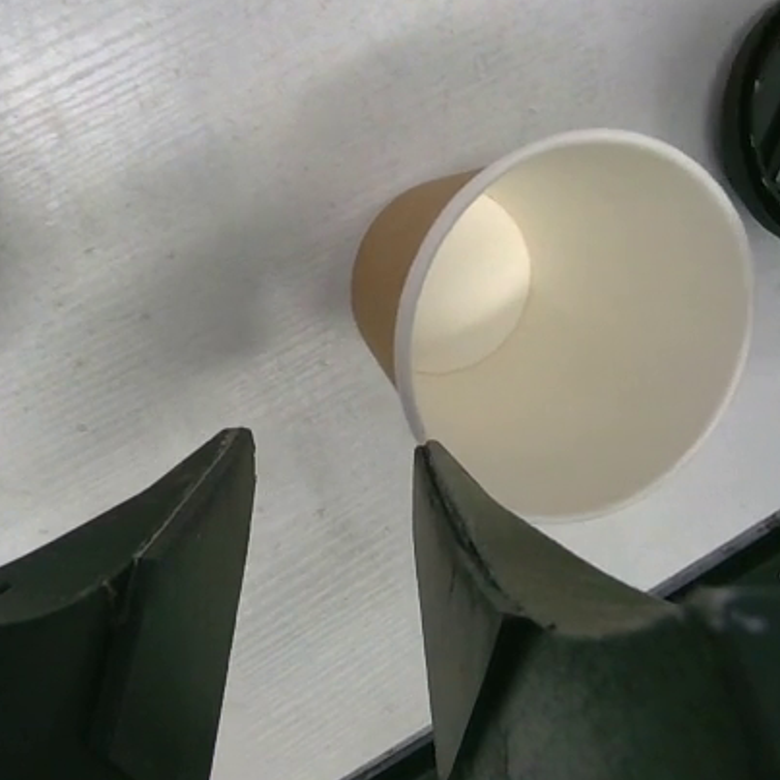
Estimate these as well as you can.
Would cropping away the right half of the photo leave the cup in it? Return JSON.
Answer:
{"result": "no"}
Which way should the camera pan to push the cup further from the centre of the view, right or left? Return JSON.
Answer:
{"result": "left"}
